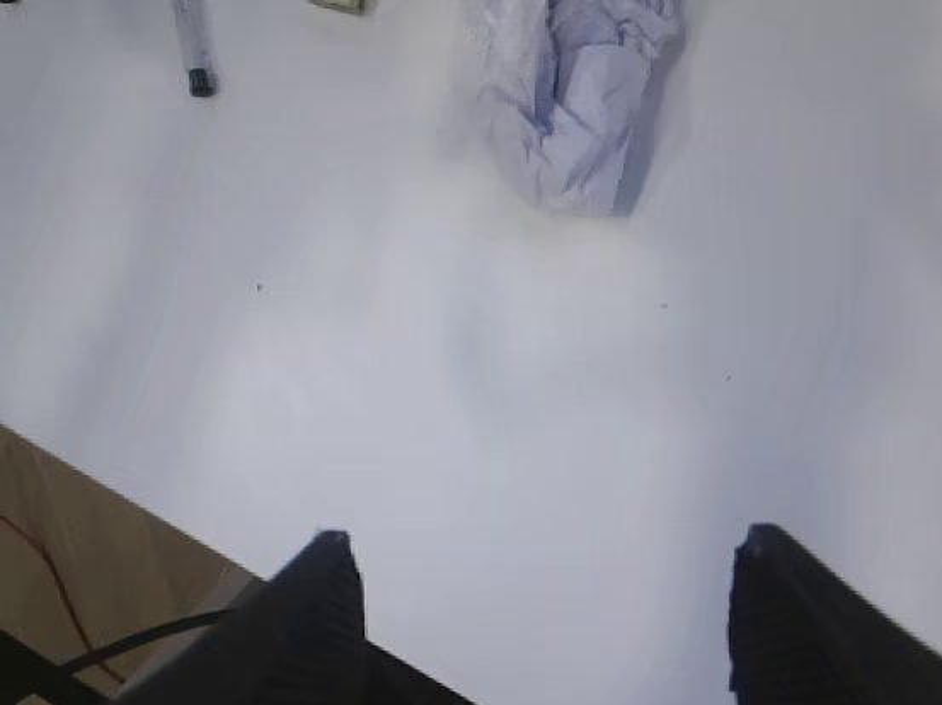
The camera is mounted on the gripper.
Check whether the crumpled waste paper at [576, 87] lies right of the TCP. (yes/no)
Yes
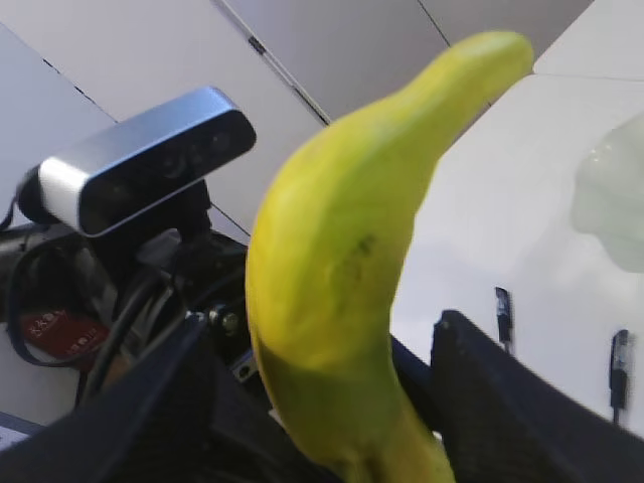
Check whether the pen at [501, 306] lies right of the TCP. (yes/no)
Yes
